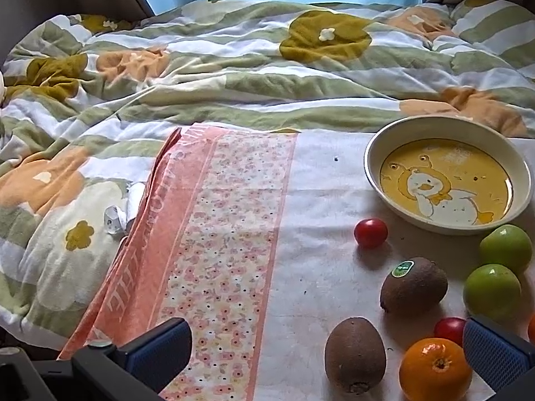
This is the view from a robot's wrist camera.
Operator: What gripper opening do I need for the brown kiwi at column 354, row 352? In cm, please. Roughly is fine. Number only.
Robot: 5
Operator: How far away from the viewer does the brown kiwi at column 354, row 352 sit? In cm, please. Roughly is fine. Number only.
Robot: 32
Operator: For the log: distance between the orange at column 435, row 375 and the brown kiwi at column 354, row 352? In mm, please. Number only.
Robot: 67
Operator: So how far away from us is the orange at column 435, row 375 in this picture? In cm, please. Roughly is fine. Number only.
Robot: 30
